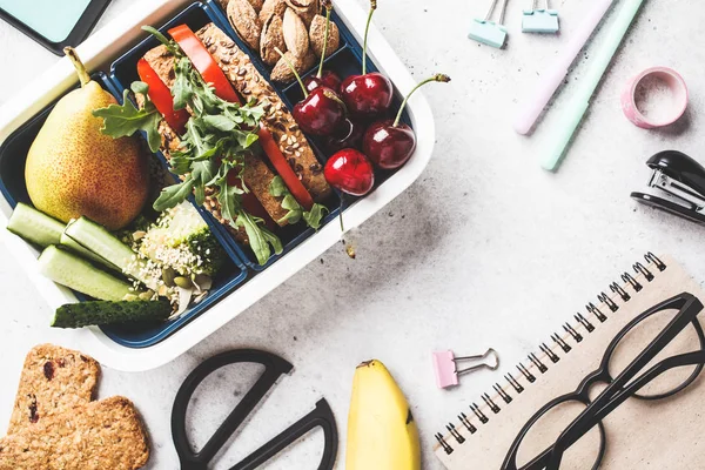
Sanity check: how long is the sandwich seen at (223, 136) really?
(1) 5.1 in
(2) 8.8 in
(1)
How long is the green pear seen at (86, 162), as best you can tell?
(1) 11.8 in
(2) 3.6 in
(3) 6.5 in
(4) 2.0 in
(2)
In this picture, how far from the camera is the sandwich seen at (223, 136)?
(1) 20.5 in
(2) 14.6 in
(1)
